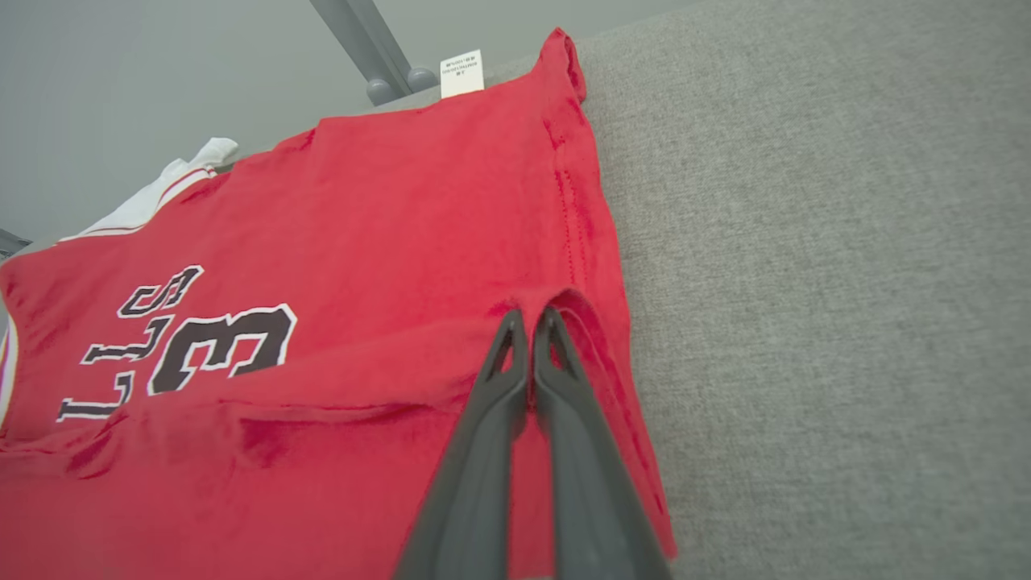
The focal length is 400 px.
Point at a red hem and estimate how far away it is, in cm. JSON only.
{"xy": [596, 323], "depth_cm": 11.9}
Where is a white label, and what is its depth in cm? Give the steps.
Location: (462, 72)
Edge pixels: (440, 78), (483, 69)
Size in pixels = √((483 - 440)² + (78 - 69)²) = 44 px
Physical size ≈ 2.8 cm
Distance = focal length · physical size / size in pixels = 400 · 2.8 / 44 = 25.5 cm
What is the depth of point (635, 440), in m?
0.108
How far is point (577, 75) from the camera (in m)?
0.199
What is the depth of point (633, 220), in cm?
15.2
